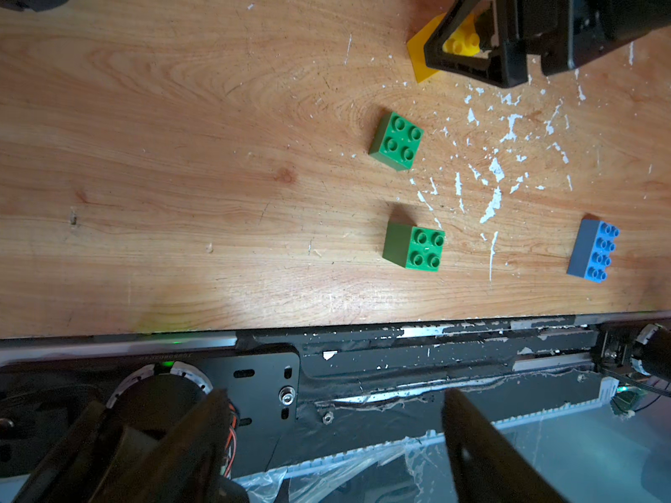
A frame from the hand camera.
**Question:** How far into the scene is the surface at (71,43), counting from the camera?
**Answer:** 16.2 centimeters

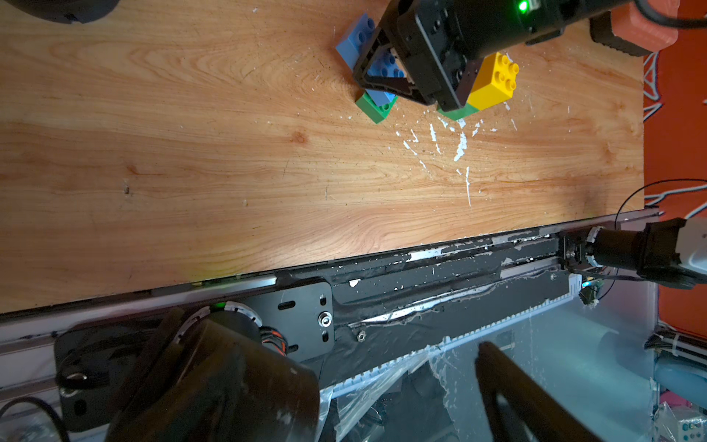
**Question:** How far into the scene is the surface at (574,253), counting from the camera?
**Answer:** 41.3 centimeters

